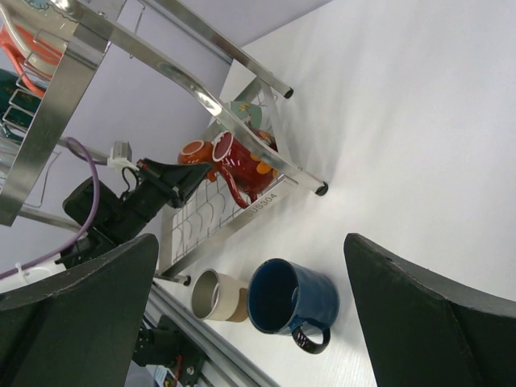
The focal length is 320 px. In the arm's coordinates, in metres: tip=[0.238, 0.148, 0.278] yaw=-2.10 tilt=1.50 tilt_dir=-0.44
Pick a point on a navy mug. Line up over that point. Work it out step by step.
Navy mug: pixel (307, 304)
Going straight down, the gripper lands at: (455, 323)
Offset right in the picture ≈ -0.125 m
Offset up in the picture ≈ 0.029 m
Picture right, in the arm's axes = (cos(yaw), sin(yaw)) = (cos(-2.10), sin(-2.10)) = (-0.505, -0.863)
Picture up, in the arm's axes = (-sin(yaw), cos(yaw)) = (0.863, -0.505)
Move = offset right × picture right + offset up × picture up = -0.125 × (-0.505, -0.863) + 0.029 × (0.863, -0.505) = (0.088, 0.093) m
Goal = tip + move = (0.238, 0.148) + (0.088, 0.093) = (0.326, 0.241) m
Distance to move = √(0.088² + 0.093²) = 0.128 m
Lined up before the move (within 0.02 m)? 0.128 ≥ 0.02, so no
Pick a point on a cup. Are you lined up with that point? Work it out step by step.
Cup: pixel (219, 296)
Going straight down, the gripper lands at: (455, 323)
Offset right in the picture ≈ -0.276 m
Offset up in the picture ≈ 0.067 m
Picture right, in the arm's axes = (cos(yaw), sin(yaw)) = (cos(-2.10), sin(-2.10)) = (-0.505, -0.863)
Picture up, in the arm's axes = (-sin(yaw), cos(yaw)) = (0.863, -0.505)
Move = offset right × picture right + offset up × picture up = -0.276 × (-0.505, -0.863) + 0.067 × (0.863, -0.505) = (0.197, 0.204) m
Goal = tip + move = (0.238, 0.148) + (0.197, 0.204) = (0.435, 0.352) m
Distance to move = √(0.197² + 0.204²) = 0.284 m
Lined up (within 0.02 m)? 0.284 ≥ 0.02, so no
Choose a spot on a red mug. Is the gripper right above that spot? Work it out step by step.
Red mug: pixel (246, 173)
Going straight down, the gripper lands at: (455, 323)
Offset right in the picture ≈ -0.199 m
Offset up in the picture ≈ 0.239 m
Picture right, in the arm's axes = (cos(yaw), sin(yaw)) = (cos(-2.10), sin(-2.10)) = (-0.505, -0.863)
Picture up, in the arm's axes = (-sin(yaw), cos(yaw)) = (0.863, -0.505)
Move = offset right × picture right + offset up × picture up = -0.199 × (-0.505, -0.863) + 0.239 × (0.863, -0.505) = (0.307, 0.051) m
Goal = tip + move = (0.238, 0.148) + (0.307, 0.051) = (0.545, 0.199) m
Distance to move = √(0.307² + 0.051²) = 0.311 m
Lined up (within 0.02 m)? 0.311 ≥ 0.02, so no
